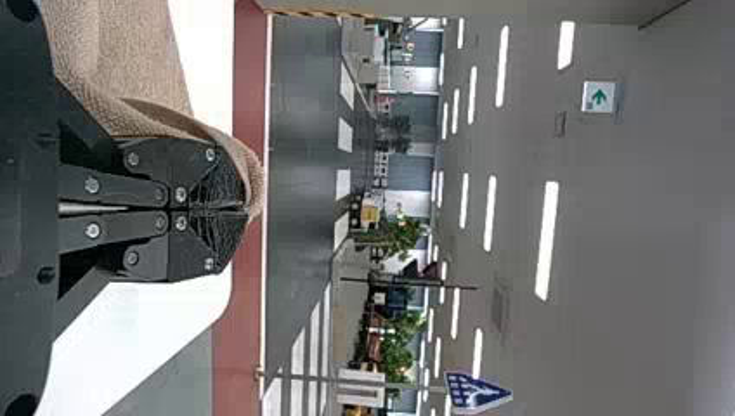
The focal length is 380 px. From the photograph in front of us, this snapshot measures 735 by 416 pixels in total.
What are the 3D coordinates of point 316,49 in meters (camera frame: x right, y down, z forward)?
(-0.699, -1.934, 4.619)

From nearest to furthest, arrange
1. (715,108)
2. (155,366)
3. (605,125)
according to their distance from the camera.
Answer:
(155,366), (715,108), (605,125)

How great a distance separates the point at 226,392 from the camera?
262.5 cm

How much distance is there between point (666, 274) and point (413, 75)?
11564 mm

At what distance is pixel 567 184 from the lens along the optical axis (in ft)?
11.91

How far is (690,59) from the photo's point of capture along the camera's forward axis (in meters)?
2.16

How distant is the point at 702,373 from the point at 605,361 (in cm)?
92.2

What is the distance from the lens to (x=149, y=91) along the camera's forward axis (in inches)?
13.53

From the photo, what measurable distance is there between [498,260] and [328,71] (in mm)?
3861

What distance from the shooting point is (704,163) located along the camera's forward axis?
2.02 metres

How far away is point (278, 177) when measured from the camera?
137.82 inches

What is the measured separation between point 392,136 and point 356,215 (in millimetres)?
4811

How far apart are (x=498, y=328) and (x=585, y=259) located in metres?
2.83

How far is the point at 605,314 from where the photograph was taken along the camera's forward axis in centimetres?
288.5

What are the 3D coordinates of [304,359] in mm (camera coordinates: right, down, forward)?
(-883, 1963, 4804)

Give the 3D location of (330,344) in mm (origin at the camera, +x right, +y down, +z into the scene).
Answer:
(-751, 2409, 6571)

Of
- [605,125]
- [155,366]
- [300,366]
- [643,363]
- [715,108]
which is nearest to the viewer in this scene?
[155,366]

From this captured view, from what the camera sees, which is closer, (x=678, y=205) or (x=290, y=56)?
(x=678, y=205)

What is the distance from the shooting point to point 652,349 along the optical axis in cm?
236.3

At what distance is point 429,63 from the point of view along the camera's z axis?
1269.5cm

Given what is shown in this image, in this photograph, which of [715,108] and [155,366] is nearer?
[155,366]

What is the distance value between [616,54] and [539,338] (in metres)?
2.90

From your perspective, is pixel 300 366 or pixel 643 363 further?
pixel 300 366
